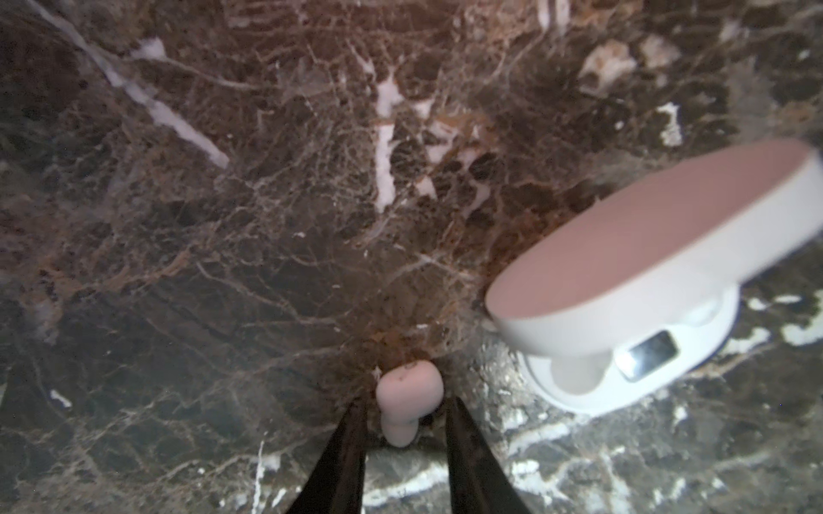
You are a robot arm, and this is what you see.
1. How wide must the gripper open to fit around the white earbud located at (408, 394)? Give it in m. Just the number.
0.022
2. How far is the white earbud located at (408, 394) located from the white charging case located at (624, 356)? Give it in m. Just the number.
0.062
